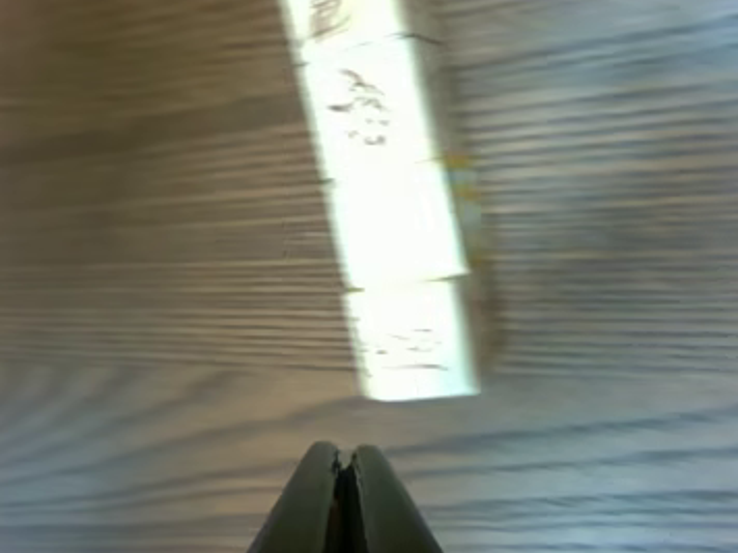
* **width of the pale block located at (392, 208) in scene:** 32mm
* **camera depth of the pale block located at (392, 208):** 170mm
